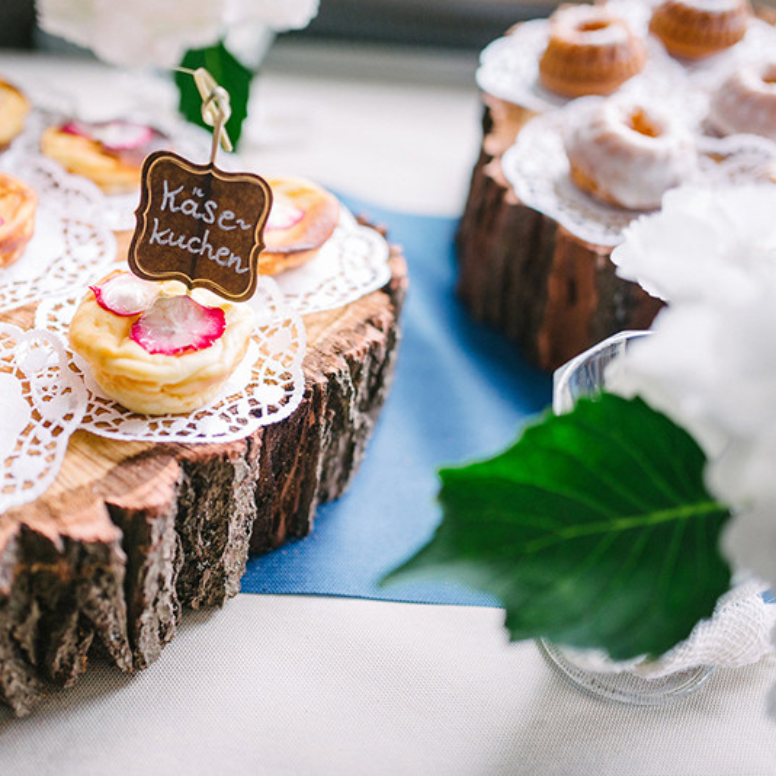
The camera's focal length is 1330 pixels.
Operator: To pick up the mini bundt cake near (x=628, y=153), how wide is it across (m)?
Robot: The mini bundt cake near (x=628, y=153): about 0.06 m.
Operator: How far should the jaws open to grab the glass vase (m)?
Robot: My estimate is 0.07 m.
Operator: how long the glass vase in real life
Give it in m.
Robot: Looks like 0.14 m.
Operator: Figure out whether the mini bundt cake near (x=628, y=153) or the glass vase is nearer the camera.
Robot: The glass vase, it seems.
